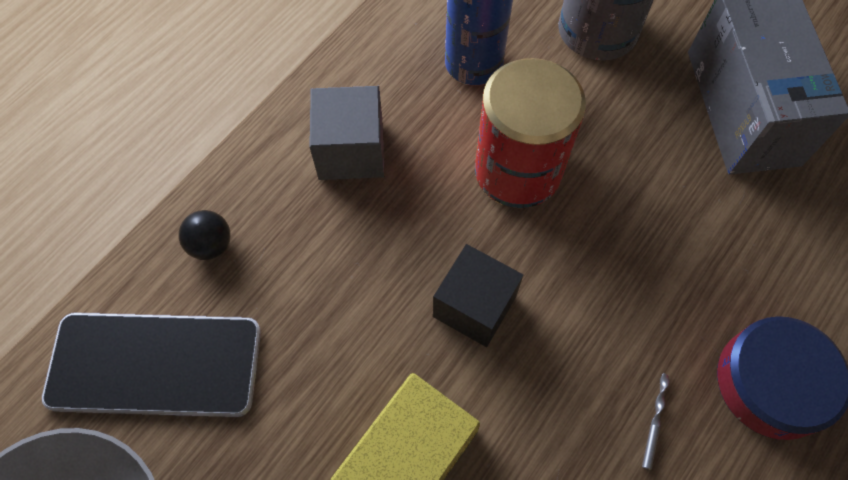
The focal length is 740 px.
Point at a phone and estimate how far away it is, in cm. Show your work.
Location: (153, 365)
Edges: (50, 361), (256, 367)
Apparent size = sqrt((256 - 50)^2 + (367 - 361)^2) = 206 px
Physical size ≈ 15.6 cm
Depth = focal length * physical size / apparent size = 740 * 15.6 / 206 = 56.0 cm
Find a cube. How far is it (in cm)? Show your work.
Location: (346, 132)
Edges: (344, 87), (347, 178)
Apparent size = sqrt((347 - 344)^2 + (178 - 87)^2) = 91 px
Physical size ≈ 7.5 cm
Depth = focal length * physical size / apparent size = 740 * 7.5 / 91 = 61.0 cm
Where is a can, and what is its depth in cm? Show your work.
Location: (783, 378)
Edges: (782, 317), (782, 439)
Apparent size = 439 - 317 = 122 px
Physical size ≈ 8.7 cm
Depth = focal length * physical size / apparent size = 740 * 8.7 / 122 = 52.8 cm
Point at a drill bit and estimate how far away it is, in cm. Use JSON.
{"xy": [655, 425], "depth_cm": 53.7}
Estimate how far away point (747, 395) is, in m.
0.518
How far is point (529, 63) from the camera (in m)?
0.541
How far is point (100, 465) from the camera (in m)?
0.520
